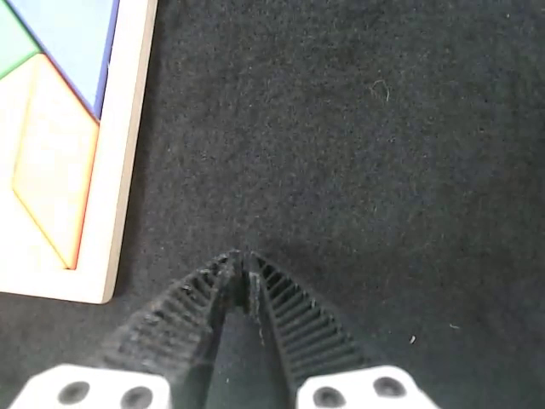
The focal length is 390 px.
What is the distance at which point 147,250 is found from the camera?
5.65 inches

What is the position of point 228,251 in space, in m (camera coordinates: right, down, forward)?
(-0.014, 0.020, 0.141)

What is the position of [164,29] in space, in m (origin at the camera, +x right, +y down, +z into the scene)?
(-0.039, -0.064, 0.148)

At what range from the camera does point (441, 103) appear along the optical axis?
14.3 centimetres

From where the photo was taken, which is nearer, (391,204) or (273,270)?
(273,270)

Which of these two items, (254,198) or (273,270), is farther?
(254,198)

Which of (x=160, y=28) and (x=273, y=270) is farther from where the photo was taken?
(x=160, y=28)

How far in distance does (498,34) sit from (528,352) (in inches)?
4.58

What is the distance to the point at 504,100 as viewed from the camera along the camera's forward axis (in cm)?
14.3

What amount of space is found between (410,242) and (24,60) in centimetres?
15.7

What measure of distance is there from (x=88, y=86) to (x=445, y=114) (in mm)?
132

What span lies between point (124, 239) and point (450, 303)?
0.12 metres

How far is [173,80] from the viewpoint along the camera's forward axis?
0.15 metres

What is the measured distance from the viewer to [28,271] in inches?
5.51

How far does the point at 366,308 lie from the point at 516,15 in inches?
4.81

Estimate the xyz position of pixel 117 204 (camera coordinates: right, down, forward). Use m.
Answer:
(-0.054, 0.002, 0.141)

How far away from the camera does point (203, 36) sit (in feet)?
0.48

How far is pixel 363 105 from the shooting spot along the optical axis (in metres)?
0.14

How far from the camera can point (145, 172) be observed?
0.14 meters

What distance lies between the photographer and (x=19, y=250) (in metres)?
0.14

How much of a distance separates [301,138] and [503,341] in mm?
103
